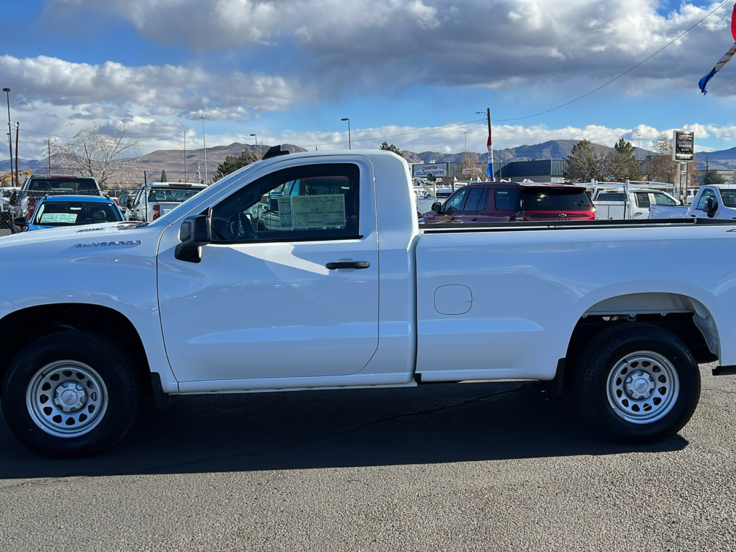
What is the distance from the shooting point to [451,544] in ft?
12.3

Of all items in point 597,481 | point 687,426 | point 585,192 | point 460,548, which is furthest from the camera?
point 585,192

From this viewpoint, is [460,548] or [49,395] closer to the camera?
[460,548]

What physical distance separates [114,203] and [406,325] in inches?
467

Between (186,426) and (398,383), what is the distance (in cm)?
182

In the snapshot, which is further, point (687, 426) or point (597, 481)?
point (687, 426)

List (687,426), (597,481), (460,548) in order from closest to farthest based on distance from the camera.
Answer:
(460,548)
(597,481)
(687,426)

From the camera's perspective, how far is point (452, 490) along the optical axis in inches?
174

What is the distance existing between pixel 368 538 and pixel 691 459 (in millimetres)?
2417

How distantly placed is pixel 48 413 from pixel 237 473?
1.37 metres

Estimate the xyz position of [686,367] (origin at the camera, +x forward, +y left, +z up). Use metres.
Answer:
(5.10, -2.18, -0.62)

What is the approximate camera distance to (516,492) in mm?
4381

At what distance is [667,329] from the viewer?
5.53m

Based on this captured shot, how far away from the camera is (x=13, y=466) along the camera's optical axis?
491 centimetres

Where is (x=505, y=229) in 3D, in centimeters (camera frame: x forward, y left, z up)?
(516, -95, 32)

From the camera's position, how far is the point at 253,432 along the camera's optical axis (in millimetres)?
5600

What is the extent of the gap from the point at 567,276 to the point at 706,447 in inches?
62.1

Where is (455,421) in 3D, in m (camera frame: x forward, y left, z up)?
(5.80, -0.68, -1.13)

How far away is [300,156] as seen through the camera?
5.04 meters

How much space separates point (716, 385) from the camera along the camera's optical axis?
267 inches

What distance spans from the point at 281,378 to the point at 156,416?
1642 mm

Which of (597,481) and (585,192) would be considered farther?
(585,192)

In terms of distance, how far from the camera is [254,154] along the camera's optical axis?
6643 cm
